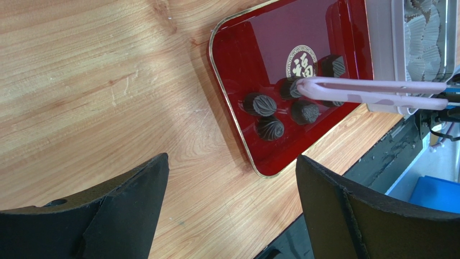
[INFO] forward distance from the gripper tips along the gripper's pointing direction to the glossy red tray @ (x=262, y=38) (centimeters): 14.8
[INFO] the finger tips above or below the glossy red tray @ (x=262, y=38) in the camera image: below
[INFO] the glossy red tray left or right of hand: right
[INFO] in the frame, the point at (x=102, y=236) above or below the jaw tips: below
